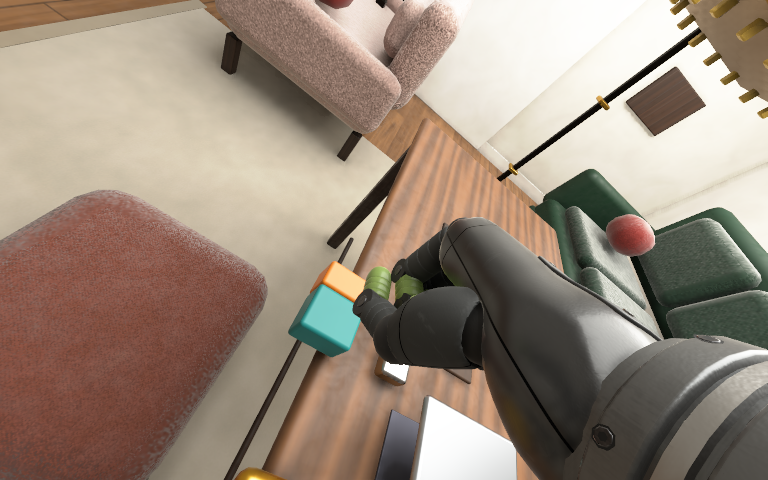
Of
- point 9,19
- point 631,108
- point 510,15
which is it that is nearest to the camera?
point 9,19

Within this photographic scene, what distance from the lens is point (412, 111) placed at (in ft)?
8.70

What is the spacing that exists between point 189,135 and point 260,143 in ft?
1.00

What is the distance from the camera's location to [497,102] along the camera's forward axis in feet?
8.82

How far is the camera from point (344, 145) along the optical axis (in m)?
1.67

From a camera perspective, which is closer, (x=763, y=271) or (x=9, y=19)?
(x=9, y=19)

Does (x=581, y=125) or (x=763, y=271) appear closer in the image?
(x=763, y=271)

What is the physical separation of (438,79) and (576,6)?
1.10m

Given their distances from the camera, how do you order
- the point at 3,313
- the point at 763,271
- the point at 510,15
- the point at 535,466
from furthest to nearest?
the point at 510,15
the point at 763,271
the point at 3,313
the point at 535,466

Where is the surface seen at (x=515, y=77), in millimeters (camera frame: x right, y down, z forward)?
(1161, -1435, 2511)

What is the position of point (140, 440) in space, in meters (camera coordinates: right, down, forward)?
(-0.484, 0.399, 0.566)

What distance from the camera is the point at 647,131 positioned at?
256.6 cm

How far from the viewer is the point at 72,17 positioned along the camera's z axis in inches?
48.64

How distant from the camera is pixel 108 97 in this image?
1.14 meters

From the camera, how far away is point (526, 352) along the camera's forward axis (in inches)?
2.80

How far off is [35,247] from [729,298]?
289.6cm

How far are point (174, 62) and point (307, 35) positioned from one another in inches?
28.15

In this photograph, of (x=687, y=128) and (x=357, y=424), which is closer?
(x=357, y=424)

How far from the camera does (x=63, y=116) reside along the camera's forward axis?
3.338ft

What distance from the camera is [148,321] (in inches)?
25.58

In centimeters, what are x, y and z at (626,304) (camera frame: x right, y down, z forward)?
(147.0, 39.1, 172.4)

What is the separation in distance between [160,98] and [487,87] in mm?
2501

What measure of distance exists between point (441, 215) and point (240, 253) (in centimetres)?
85.2
